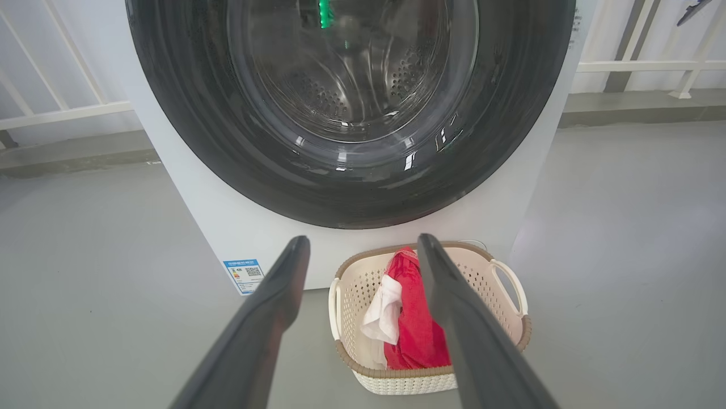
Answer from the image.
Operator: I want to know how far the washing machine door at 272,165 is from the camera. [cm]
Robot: 40.0 centimetres
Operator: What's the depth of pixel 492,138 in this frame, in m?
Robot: 0.372 metres
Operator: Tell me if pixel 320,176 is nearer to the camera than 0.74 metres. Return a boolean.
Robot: true
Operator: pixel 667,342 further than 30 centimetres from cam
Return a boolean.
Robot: true
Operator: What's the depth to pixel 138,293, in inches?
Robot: 26.6 inches
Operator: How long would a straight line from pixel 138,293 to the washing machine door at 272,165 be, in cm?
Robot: 58.7 centimetres
